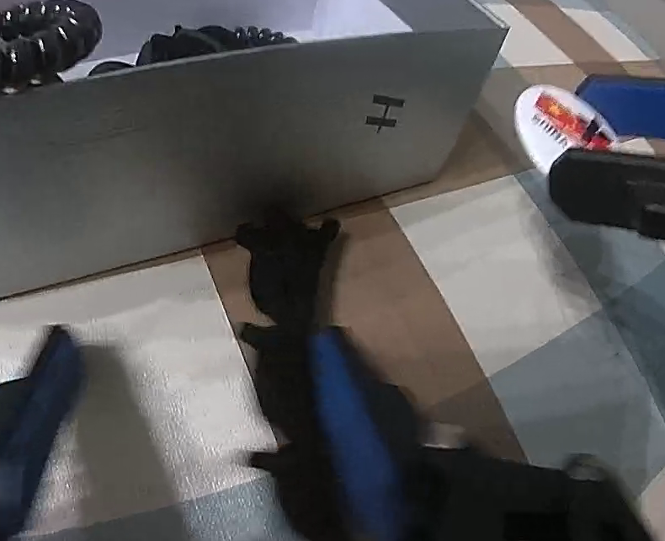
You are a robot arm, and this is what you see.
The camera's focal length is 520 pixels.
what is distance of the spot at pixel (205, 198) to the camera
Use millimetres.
126 millimeters
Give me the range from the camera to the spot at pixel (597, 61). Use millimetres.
296 millimeters
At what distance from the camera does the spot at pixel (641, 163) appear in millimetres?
103 millimeters
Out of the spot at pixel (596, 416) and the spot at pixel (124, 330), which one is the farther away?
the spot at pixel (596, 416)
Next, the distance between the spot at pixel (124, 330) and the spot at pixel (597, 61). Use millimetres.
327 millimeters
